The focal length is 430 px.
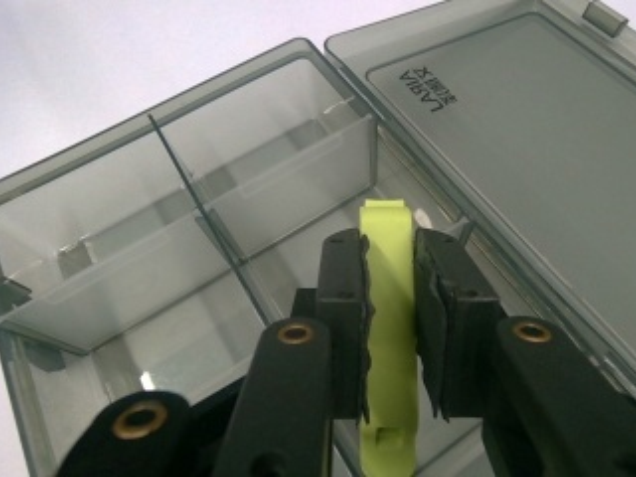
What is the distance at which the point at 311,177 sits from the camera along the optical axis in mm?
150

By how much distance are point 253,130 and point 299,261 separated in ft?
0.195

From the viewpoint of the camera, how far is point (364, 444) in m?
0.084

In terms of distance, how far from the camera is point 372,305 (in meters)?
0.089

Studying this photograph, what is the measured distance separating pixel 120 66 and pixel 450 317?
226 millimetres

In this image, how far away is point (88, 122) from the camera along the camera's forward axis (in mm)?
215

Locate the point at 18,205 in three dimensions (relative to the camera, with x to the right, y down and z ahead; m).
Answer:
(-0.100, -0.011, 0.151)

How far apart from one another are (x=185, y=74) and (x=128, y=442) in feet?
0.673

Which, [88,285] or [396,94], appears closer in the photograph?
[88,285]

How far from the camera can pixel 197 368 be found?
154 millimetres

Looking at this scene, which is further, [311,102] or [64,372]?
[311,102]

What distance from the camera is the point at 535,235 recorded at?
153 mm

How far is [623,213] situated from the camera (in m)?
0.155

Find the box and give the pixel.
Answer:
(78, 269)

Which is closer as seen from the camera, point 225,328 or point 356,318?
point 356,318

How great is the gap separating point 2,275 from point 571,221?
19.3 centimetres

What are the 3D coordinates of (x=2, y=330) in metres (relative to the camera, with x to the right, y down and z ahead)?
(-0.087, 0.026, 0.126)

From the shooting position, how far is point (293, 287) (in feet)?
0.535
